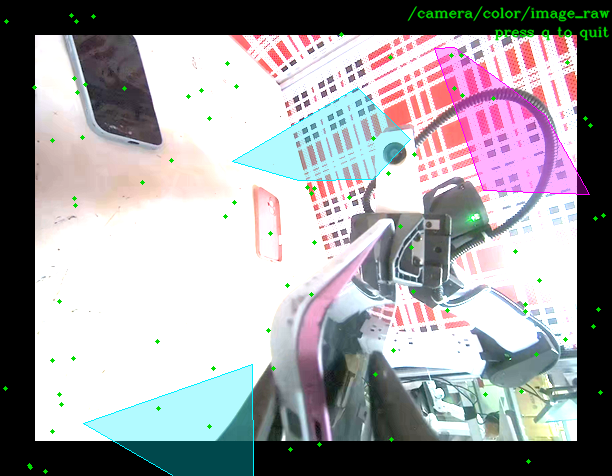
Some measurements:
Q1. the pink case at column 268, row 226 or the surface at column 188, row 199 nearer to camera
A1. the surface at column 188, row 199

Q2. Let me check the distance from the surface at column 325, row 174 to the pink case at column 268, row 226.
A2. about 15.2 inches

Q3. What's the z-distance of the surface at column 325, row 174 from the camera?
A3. about 31.6 inches

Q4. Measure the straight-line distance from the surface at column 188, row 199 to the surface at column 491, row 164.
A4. about 29.5 inches

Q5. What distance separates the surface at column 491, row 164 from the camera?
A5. about 23.4 inches

